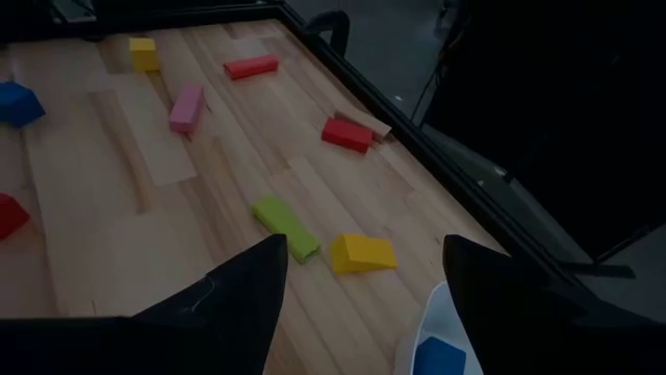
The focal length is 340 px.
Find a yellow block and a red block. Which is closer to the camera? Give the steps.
Yellow block: pixel (361, 253), depth ≈ 31.1 cm
Red block: pixel (343, 133), depth ≈ 42.1 cm
Comparison: 31.1 < 42.1
Answer: yellow block
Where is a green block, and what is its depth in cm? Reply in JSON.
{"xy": [272, 211], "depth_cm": 32.8}
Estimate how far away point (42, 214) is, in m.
0.297
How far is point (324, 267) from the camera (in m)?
0.317
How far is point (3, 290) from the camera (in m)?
0.253
